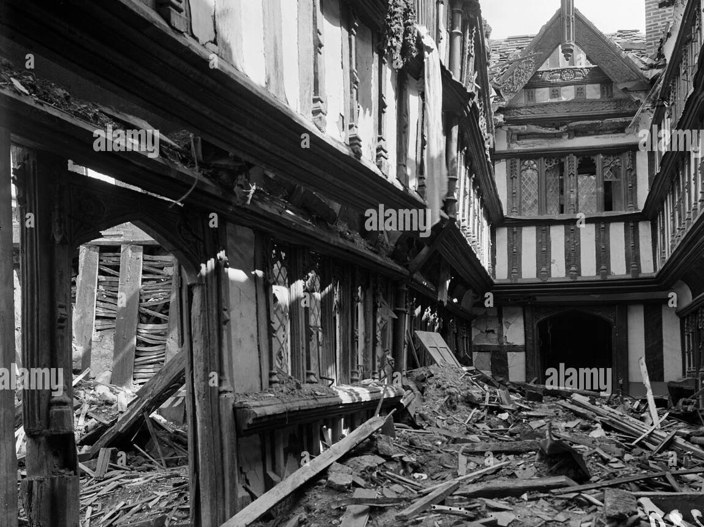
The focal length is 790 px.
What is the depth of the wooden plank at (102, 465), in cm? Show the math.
Opposite edges: (106, 447), (99, 479)
Real size ≈ 31.8 cm
Apparent size = sqrt((106 - 99)^2 + (479 - 447)^2) = 33 px
Depth = focal length * real size / apparent size = 790 * 31.8 / 33 = 761.3 cm
